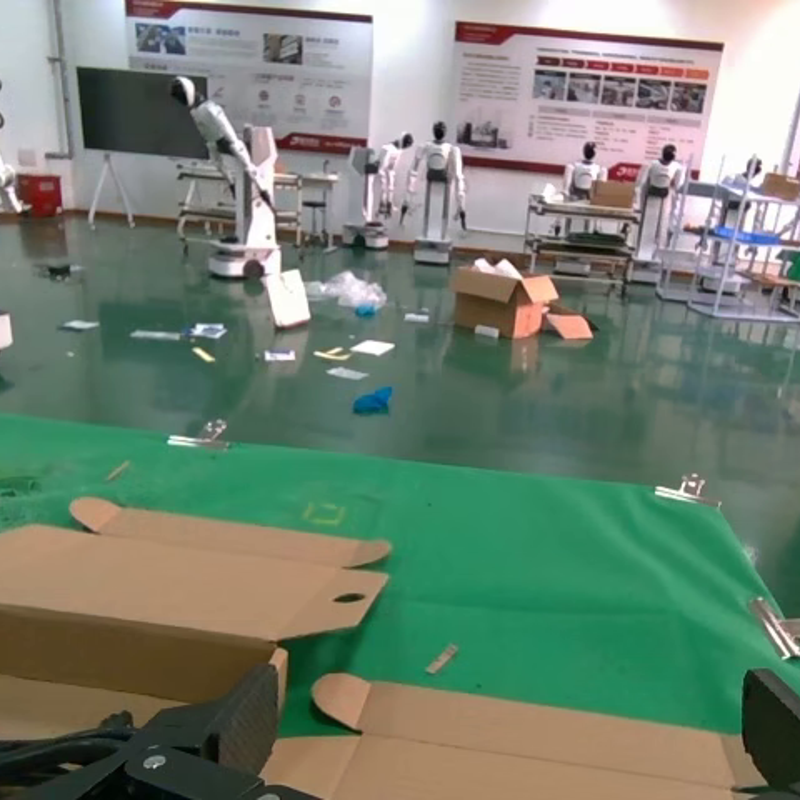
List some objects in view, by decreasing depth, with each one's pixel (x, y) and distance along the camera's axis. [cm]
white humanoid robot: [365, 229], 644.5 cm
red box: [40, 192], 620.6 cm
white humanoid robot: [442, 160], 619.3 cm
wall poster board: [305, 75], 612.4 cm
white humanoid robot: [580, 175], 594.4 cm
cardboard box: [604, 194], 592.7 cm
wall poster board: [527, 99], 591.7 cm
white humanoid robot: [660, 177], 573.0 cm
black display screen: [122, 110], 566.0 cm
white plastic bag: [349, 290], 498.9 cm
white humanoid robot: [247, 165], 488.1 cm
cardboard box: [509, 305], 419.8 cm
cardboard box: [414, 742], 41.0 cm

